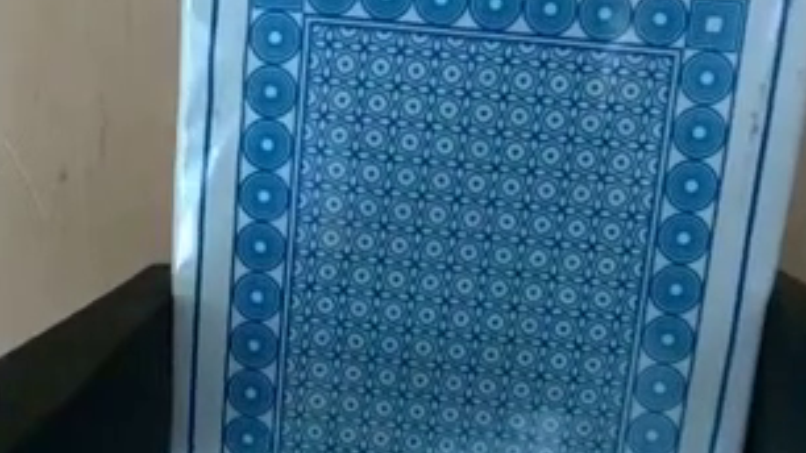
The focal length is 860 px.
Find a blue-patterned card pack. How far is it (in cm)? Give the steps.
Position in the image: (485, 298)
Opposite edges: (174, 236), (774, 266)
Span in pixels = √((774 − 174)² + (266 − 236)²) = 601 px
Physical span ≈ 6.1 cm
Distance = focal length × physical span / span in pixels = 860 × 6.1 / 601 = 8.7 cm
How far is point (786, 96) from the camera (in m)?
0.083
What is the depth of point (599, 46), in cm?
8.3
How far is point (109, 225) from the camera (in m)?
0.100
